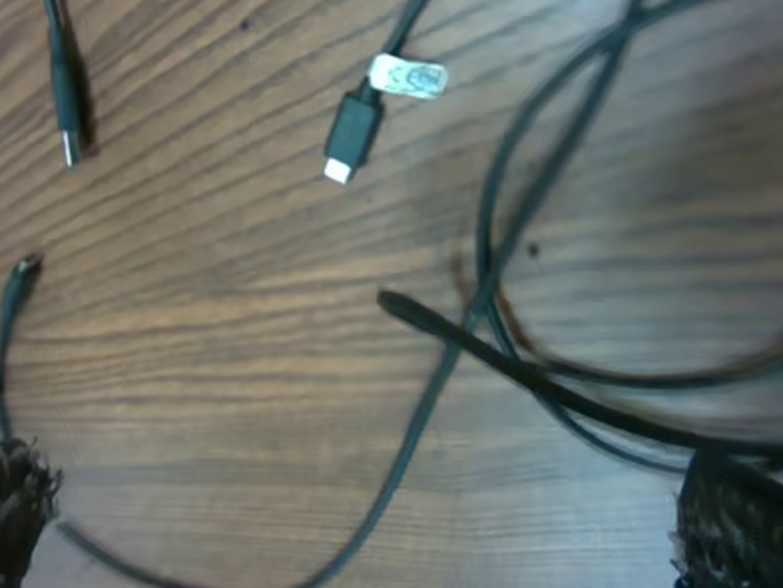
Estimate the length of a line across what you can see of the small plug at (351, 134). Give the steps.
True size: about 3.1 cm
Endpoints: (334, 181), (370, 88)
Apparent size = sqrt((370 - 334)^2 + (181 - 88)^2) = 100 px
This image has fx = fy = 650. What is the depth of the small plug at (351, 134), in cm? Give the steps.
Distance = focal length * true size / apparent size = 650 * 3.1 / 100 = 20.1 cm
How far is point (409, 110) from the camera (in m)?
0.19
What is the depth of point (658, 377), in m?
0.18
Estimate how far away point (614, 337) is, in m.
0.19
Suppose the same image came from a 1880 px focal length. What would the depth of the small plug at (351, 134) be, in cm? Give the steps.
Distance = focal length * true size / apparent size = 1880 * 3.1 / 100 = 58.3 cm
